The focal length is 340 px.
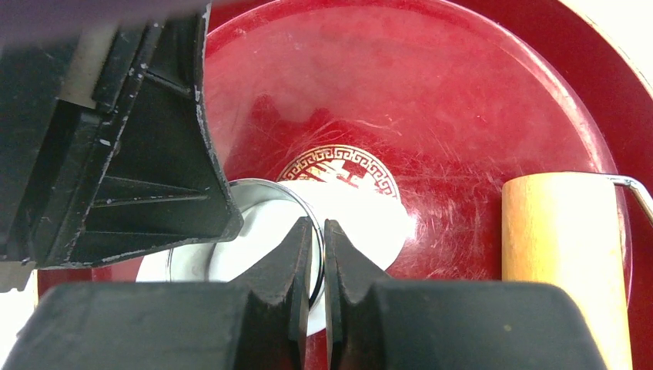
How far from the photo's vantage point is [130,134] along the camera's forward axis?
9.8 cm

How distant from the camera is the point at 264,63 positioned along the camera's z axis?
20.3 centimetres

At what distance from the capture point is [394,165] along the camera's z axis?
177 millimetres

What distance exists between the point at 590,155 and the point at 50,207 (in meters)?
0.217

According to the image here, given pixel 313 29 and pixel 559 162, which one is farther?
pixel 313 29

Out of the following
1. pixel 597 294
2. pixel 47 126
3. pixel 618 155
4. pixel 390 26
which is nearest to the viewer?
pixel 47 126

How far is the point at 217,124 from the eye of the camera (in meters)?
0.198

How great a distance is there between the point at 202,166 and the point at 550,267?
0.439ft

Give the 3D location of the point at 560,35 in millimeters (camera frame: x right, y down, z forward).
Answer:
(120, -75, 167)

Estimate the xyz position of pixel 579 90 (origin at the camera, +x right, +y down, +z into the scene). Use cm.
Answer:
(13.1, -4.8, 16.9)

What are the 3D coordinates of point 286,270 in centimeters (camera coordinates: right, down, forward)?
(-1.0, 2.2, 8.7)

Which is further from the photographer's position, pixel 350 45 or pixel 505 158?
pixel 350 45

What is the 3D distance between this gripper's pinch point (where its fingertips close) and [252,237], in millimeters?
44

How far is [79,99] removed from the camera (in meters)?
0.073

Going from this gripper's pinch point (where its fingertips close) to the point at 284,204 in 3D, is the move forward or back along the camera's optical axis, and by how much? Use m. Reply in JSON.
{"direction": "forward", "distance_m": 0.027}

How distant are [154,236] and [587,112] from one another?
0.689 feet

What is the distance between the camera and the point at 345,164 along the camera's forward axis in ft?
0.592

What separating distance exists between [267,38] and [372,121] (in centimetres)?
8.6

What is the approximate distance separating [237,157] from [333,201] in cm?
6.1

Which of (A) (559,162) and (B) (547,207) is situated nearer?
(B) (547,207)

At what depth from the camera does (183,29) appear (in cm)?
8.8

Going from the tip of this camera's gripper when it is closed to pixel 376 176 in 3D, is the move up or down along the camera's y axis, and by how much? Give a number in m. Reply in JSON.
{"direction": "up", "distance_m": 0.022}

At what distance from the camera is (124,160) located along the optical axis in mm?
101

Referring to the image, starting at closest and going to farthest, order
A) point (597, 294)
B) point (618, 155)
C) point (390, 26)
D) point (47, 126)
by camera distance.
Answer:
point (47, 126) → point (597, 294) → point (618, 155) → point (390, 26)

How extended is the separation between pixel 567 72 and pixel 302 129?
14.2 centimetres

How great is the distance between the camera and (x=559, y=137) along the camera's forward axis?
16.8 centimetres

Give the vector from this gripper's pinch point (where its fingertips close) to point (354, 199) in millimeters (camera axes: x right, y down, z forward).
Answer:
(19, -11, 25)
